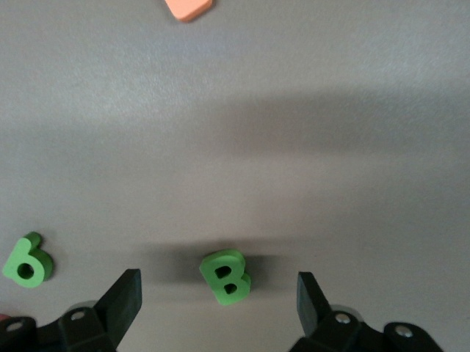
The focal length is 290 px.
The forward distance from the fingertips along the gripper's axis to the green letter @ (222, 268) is 0.008 m.
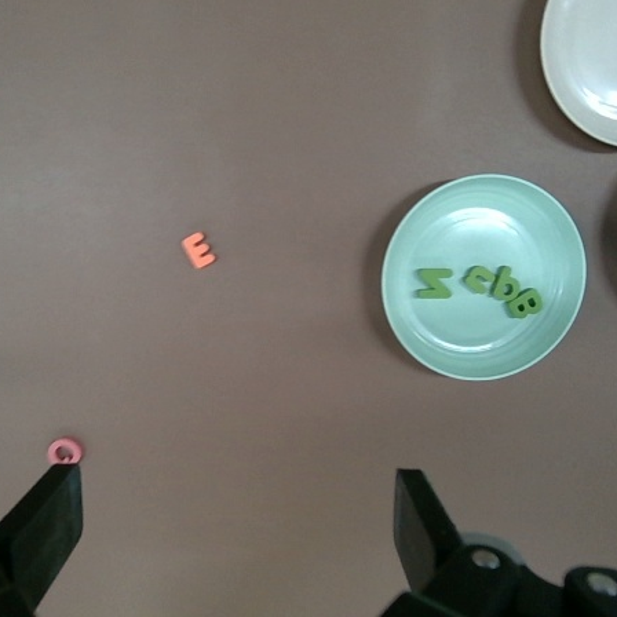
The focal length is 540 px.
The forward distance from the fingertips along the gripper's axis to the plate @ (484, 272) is 0.365 m.
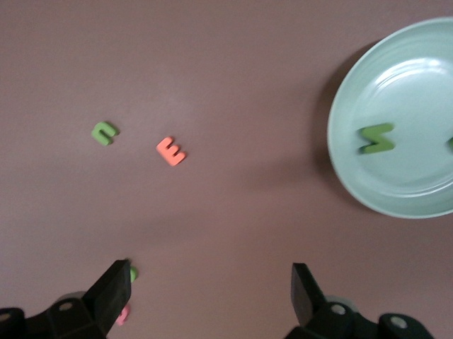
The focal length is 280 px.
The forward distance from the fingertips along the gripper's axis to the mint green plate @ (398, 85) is 0.137 m.
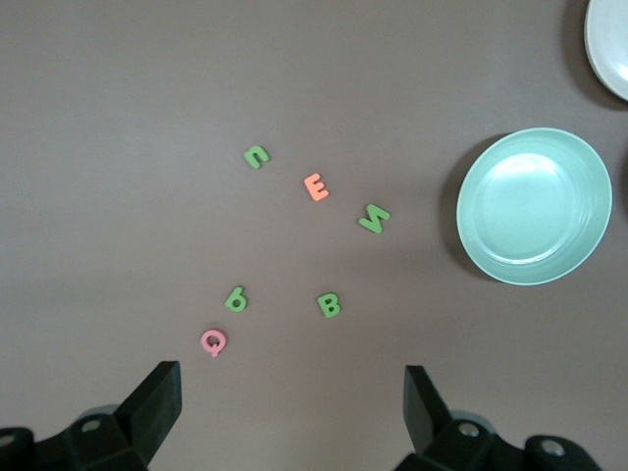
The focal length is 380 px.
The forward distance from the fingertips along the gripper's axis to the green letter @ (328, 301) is 0.350 m.
